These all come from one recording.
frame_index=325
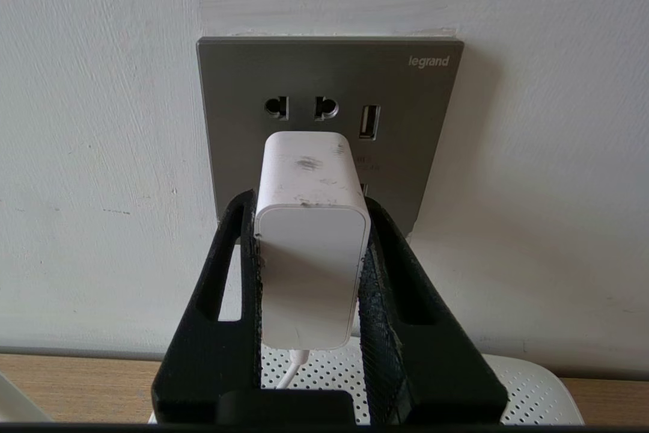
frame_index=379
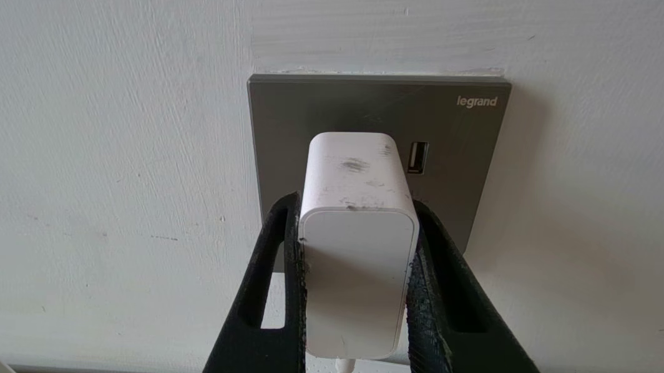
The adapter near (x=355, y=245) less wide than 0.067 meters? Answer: Yes.
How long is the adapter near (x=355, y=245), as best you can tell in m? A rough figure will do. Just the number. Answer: 0.07
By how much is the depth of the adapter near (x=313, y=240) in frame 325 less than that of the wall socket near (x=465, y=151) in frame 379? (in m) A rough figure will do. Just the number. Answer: 0.04
